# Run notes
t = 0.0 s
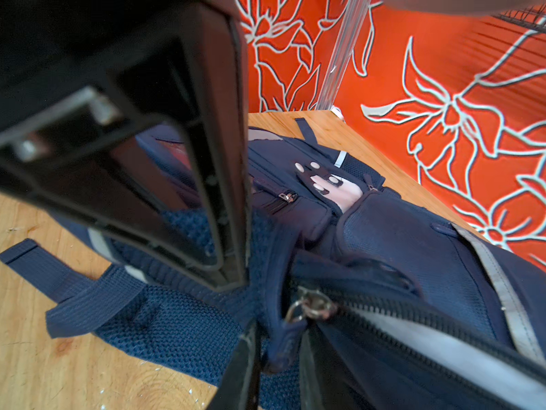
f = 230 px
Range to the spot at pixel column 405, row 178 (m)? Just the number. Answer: 0.496
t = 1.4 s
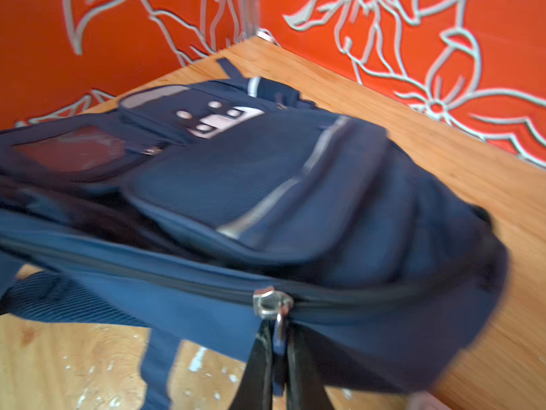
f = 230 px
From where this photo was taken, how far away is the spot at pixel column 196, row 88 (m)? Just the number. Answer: 0.391
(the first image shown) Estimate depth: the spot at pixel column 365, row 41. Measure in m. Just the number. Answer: 0.561
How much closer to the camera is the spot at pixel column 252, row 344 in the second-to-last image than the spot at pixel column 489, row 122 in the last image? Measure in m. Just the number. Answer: 0.282
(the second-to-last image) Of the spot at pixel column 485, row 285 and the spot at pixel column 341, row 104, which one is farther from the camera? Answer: spot at pixel column 341, row 104
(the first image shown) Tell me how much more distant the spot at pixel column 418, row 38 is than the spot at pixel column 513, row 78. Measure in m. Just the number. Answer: 0.099
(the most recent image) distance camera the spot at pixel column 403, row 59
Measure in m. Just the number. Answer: 0.405
